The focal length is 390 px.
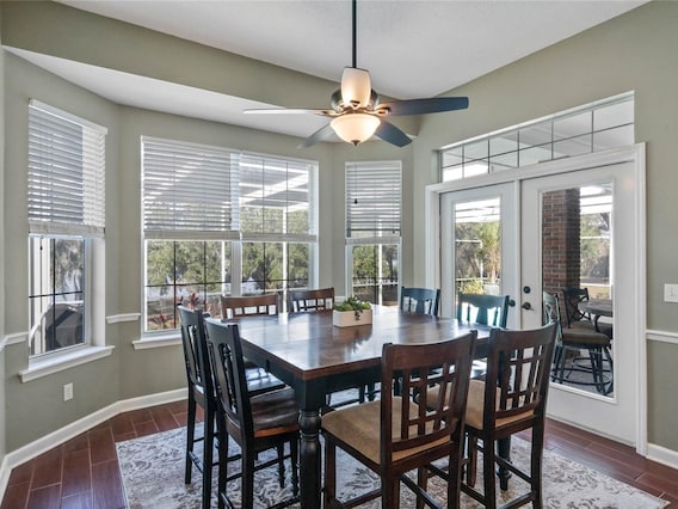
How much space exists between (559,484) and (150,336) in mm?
3446

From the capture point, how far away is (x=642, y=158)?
106 inches

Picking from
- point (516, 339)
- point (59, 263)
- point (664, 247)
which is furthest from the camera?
point (59, 263)

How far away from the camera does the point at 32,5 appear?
2.60 m

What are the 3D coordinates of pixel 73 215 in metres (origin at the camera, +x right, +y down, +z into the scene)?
(-2.10, -0.31, 3.13)

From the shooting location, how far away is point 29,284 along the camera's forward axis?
283cm

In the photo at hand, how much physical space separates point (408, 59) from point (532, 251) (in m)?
2.02

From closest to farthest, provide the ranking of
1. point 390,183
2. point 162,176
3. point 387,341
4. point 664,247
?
point 387,341 → point 664,247 → point 162,176 → point 390,183

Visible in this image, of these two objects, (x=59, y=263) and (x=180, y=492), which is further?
(x=59, y=263)

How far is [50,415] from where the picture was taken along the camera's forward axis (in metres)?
2.90

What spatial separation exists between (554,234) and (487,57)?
165 centimetres

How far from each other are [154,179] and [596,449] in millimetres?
4240

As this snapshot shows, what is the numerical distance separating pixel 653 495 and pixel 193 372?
9.04 feet

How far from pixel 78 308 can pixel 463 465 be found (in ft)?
10.4

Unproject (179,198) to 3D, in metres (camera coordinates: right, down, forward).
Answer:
(-1.55, -0.54, 3.85)

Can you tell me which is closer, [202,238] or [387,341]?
[387,341]

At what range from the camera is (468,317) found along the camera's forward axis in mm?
3217

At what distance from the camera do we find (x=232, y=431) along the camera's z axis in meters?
1.92

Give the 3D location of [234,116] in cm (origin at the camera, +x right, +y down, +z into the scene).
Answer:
(-102, -135, 387)

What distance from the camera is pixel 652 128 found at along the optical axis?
2.65m

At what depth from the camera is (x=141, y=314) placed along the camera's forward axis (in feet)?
12.0

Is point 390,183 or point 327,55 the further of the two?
point 390,183

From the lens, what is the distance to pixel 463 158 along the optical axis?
13.5 ft
